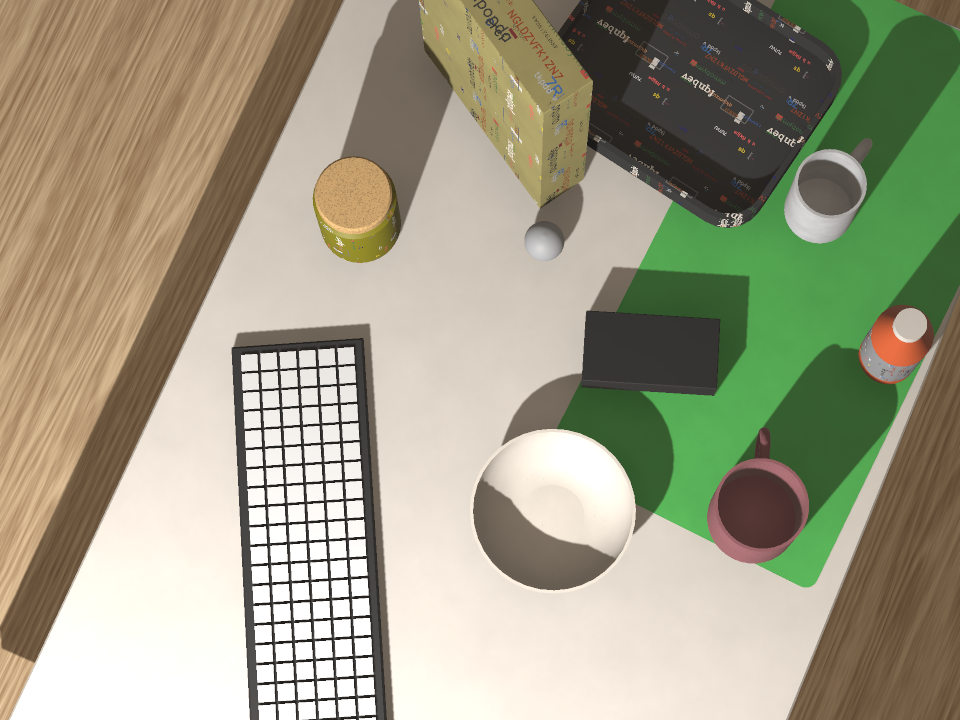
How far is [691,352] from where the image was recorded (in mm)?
2366

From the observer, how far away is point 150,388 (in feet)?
10.495

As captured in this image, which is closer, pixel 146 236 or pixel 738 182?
pixel 738 182

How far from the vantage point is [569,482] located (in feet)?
7.789

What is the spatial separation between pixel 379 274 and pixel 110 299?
0.889 metres

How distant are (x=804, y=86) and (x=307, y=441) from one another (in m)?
0.613

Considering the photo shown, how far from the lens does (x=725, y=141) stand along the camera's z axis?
2443 mm

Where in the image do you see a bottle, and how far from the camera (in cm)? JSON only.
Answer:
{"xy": [896, 344], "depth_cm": 227.7}

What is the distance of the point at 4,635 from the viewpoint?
123.49 inches

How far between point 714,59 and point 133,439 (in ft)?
3.544

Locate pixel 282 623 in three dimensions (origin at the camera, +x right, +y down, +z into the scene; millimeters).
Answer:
(-190, 253, 2342)

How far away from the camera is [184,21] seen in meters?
3.300

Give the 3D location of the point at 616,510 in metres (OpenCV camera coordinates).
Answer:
(0.132, 0.145, 2.354)

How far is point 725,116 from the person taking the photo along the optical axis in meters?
2.448

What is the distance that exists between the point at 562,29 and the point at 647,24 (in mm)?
92

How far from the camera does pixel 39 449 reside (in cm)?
318.5

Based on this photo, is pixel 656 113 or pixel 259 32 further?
pixel 259 32

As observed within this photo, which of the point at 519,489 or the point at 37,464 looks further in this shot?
the point at 37,464
